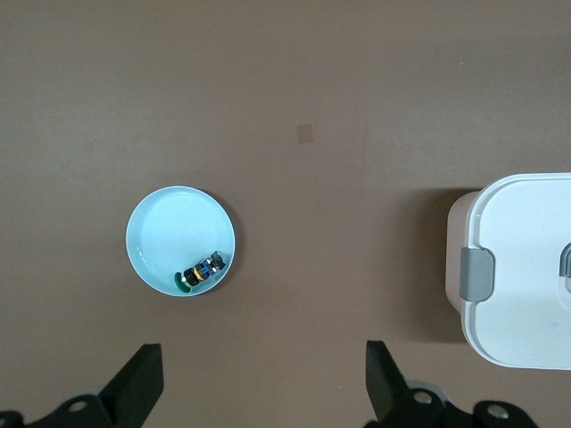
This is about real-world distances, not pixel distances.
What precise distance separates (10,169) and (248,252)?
1.441ft

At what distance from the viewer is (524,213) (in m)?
0.395

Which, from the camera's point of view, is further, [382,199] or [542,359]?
[382,199]

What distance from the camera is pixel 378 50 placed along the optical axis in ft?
1.764

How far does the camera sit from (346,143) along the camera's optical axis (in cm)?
55.3

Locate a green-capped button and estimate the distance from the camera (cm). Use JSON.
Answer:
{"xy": [201, 271], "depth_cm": 54.7}

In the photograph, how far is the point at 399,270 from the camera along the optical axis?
0.565m

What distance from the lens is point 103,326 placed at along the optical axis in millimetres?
607

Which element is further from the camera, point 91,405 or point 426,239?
point 426,239

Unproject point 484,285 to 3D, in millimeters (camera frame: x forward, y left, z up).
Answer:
(404, -231, -80)

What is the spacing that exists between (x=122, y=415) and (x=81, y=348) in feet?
2.016

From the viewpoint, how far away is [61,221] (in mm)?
596

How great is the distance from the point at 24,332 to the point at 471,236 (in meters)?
0.747

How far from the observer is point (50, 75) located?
22.67 inches

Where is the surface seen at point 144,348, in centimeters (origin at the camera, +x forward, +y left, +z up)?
(14.5, 6.1, -5.5)

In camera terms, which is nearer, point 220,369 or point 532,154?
point 532,154

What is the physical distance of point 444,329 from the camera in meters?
0.568

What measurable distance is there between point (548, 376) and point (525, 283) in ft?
0.931
